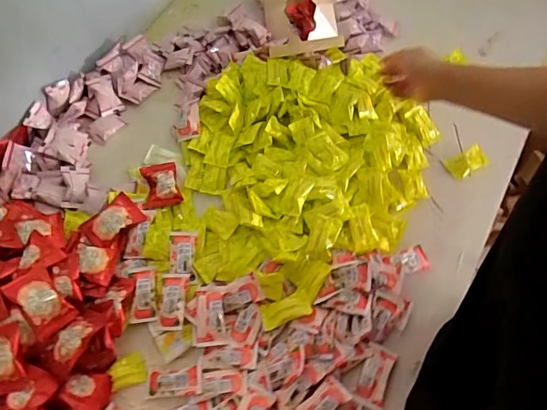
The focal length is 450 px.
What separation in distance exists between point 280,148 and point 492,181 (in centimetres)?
32.8

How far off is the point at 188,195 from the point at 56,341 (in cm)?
26.6

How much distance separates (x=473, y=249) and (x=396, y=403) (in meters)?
0.24

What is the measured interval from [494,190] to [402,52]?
0.818 feet

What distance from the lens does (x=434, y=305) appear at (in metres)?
0.60

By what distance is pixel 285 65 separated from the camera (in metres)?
0.76

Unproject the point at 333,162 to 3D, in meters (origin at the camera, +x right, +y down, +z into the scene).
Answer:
(0.091, -0.064, 0.678)

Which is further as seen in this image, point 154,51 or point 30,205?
point 154,51

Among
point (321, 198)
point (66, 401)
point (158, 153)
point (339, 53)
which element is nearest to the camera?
point (66, 401)

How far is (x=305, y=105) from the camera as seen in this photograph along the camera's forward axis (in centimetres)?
70.0

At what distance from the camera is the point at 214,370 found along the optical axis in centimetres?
56.7

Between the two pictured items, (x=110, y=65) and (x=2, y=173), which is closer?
(x=2, y=173)

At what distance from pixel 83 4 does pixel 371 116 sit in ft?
2.17

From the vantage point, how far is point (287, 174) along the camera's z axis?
0.66 metres

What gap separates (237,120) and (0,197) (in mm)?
369

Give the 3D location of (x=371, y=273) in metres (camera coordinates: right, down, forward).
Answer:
(0.130, 0.091, 0.599)

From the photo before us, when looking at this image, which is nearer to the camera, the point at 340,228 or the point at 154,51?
the point at 340,228

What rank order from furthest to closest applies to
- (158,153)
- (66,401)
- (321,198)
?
(158,153) → (321,198) → (66,401)

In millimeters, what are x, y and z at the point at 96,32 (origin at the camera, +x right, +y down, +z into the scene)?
(-421, -411, 1072)

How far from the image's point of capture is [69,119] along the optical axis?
2.407 ft

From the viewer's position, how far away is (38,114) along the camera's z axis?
0.70m

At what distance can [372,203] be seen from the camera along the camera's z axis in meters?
0.64

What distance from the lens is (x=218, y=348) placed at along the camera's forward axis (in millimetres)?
577
